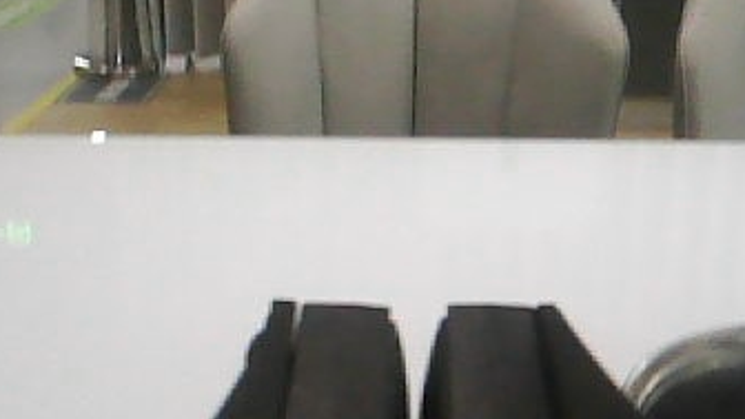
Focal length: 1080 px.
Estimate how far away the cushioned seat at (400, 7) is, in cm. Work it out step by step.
Physical size ≈ 44.5 cm
Edge pixels: (234, 6), (615, 10)
Size in the image = √((615 − 234)² + (10 − 6)²) = 381 px
Depth = focal length × physical size / size in the image = 1080 × 44.5 / 381 = 126.1 cm
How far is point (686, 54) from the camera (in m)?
1.237
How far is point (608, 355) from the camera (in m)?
0.571
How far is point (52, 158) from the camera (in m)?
0.864
